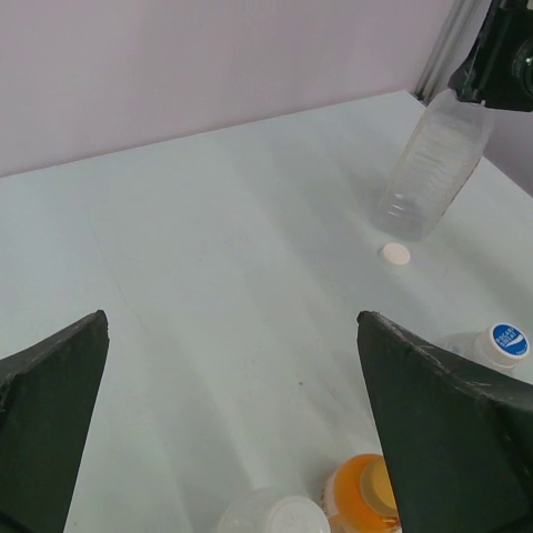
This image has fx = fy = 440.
1. Left or right of the gripper: the white cap near 295,513?
Right.
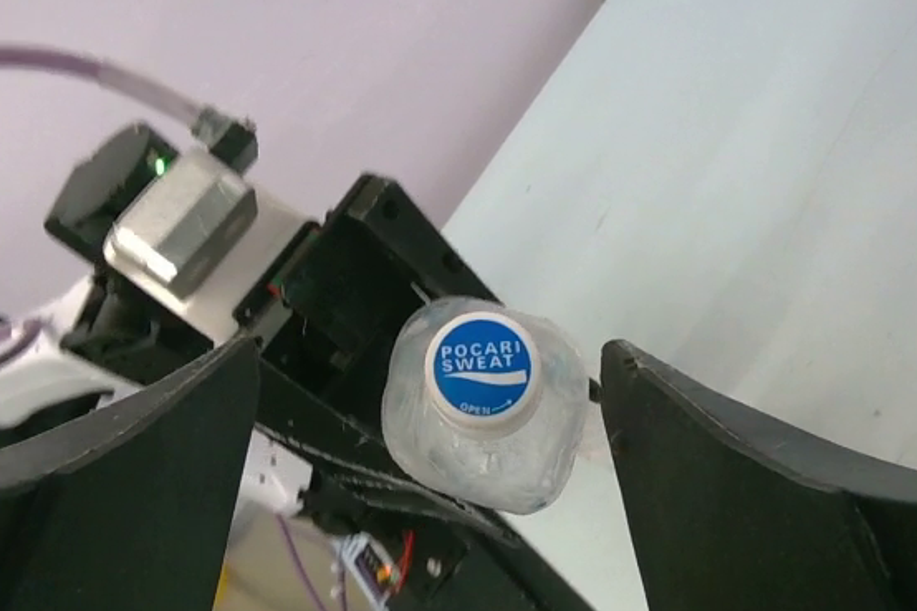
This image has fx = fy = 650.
2. Left or right of the gripper: the white cap near 482,358?
Right.
